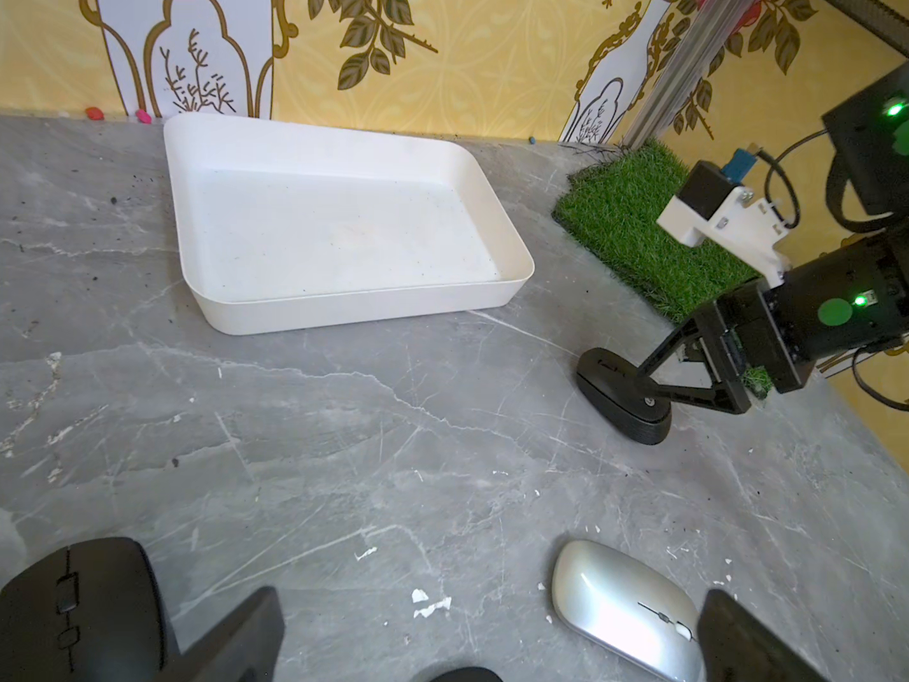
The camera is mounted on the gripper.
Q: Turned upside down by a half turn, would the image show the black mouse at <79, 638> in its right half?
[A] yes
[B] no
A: [A] yes
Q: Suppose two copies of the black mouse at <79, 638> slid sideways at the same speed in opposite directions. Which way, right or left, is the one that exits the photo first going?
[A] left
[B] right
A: [A] left
